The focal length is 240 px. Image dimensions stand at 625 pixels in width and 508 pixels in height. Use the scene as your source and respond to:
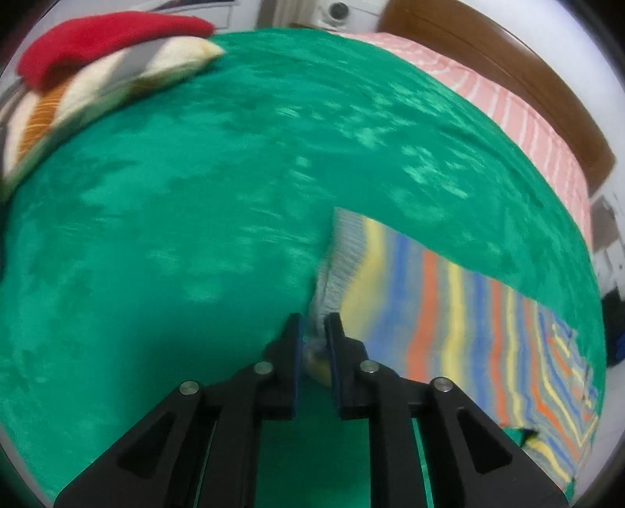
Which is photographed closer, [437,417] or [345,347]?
[437,417]

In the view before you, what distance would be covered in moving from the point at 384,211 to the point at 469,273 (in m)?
0.09

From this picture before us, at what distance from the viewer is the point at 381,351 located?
0.388 feet

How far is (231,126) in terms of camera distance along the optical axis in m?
0.18

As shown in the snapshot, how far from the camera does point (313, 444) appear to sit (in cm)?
9.3

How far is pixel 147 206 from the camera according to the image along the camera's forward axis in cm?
12.8

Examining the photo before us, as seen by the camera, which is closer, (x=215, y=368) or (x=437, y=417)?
(x=437, y=417)

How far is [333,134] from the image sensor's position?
205 millimetres

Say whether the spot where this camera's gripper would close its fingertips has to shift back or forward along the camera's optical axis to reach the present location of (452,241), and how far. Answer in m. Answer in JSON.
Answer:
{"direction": "forward", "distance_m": 0.049}

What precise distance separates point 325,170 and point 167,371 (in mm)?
170

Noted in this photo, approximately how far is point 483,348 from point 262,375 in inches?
6.28

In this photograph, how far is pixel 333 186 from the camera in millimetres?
172

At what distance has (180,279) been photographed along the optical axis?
11.5cm

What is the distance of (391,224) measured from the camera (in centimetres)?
16.9

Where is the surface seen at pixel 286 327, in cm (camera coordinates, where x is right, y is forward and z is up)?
(-1.1, 10.8, -3.2)

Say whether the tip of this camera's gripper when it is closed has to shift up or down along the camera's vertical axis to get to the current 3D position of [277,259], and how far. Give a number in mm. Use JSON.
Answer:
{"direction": "up", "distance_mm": 34}

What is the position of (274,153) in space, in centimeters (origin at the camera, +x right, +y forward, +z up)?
(-2.8, 17.4, 8.1)

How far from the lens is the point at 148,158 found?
14.4 cm

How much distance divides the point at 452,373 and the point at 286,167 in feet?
0.61

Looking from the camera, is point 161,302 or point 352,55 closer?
point 161,302

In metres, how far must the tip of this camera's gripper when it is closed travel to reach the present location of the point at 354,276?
0.04

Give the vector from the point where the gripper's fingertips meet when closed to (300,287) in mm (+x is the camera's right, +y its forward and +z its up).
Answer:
(-5, 0, 18)

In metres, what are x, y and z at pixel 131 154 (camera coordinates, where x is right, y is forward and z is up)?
(-0.146, 0.142, 0.084)

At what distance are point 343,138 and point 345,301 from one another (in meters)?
0.16

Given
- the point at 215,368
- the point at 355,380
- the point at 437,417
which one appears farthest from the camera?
the point at 215,368

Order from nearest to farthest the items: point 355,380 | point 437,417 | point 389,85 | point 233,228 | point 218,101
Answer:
point 437,417 → point 355,380 → point 233,228 → point 218,101 → point 389,85

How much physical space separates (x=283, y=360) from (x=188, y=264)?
0.08 m
